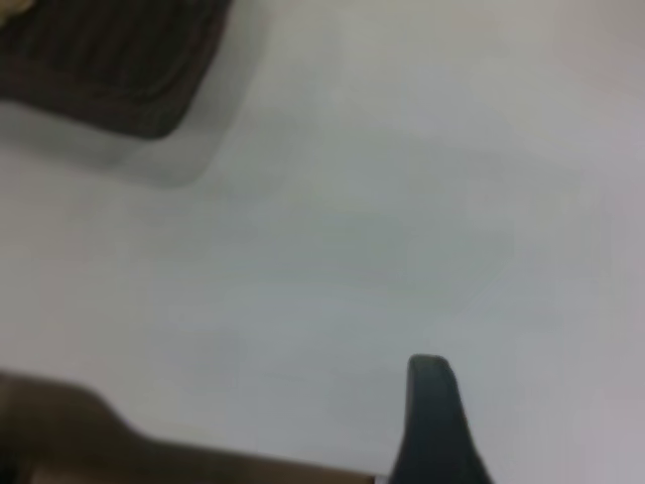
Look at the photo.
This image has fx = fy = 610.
[request] The spot at (556, 214): how much farther than the spot at (51, 401)? In cm, please.
[reply] 7.2
[request] Quick one: depth of the basket at (111, 61)? In cm, please.
[reply] 50.5
[request] Find the depth of the spot at (531, 368). In cm, please.
[reply] 42.8
[request] What's the camera depth reading for the spot at (637, 193)? In cm, please.
[reply] 48.7
[request] How far back from the lens is the spot at (260, 183)? In cm, please.
[reply] 47.6
[request] Tell me how far into the scene the spot at (293, 222) sits, measured from the camera. In cm, please.
[reply] 46.4
